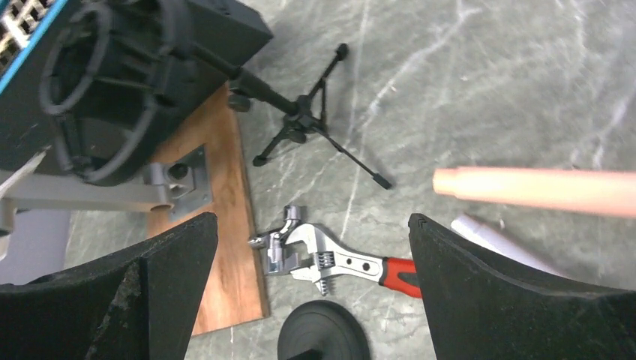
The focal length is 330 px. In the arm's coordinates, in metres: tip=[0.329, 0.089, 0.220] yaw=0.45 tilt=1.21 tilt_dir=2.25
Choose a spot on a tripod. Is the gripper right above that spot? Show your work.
Tripod: pixel (248, 88)
Going straight down, the gripper lands at: (430, 245)
Offset right in the picture ≈ -0.108 m
Offset up in the picture ≈ 0.132 m
Picture right, in the arm's axes = (cos(yaw), sin(yaw)) = (cos(0.45), sin(0.45)) = (0.900, 0.435)
Picture up, in the arm's axes = (-sin(yaw), cos(yaw)) = (-0.435, 0.900)
Move = offset right × picture right + offset up × picture up = -0.108 × (0.900, 0.435) + 0.132 × (-0.435, 0.900) = (-0.155, 0.072) m
Goal = tip + move = (0.329, 0.089) + (-0.155, 0.072) = (0.174, 0.161) m
Distance to move = √((-0.155)² + 0.072²) = 0.171 m
Lined up (within 0.02 m)? 0.171 ≥ 0.02, so no
